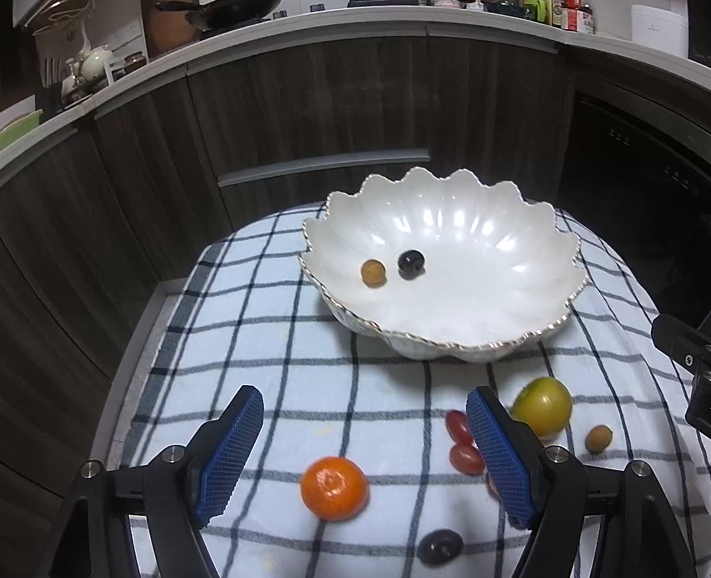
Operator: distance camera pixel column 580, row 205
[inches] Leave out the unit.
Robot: 27.1
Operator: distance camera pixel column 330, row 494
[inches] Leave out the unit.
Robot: 6.5
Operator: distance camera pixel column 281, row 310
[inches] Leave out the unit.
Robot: 12.9
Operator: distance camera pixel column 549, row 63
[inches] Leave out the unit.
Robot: 22.0
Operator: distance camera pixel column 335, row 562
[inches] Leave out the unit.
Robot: 6.0
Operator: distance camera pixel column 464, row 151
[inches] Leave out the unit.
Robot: 30.1
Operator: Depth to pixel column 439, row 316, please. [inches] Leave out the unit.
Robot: 11.6
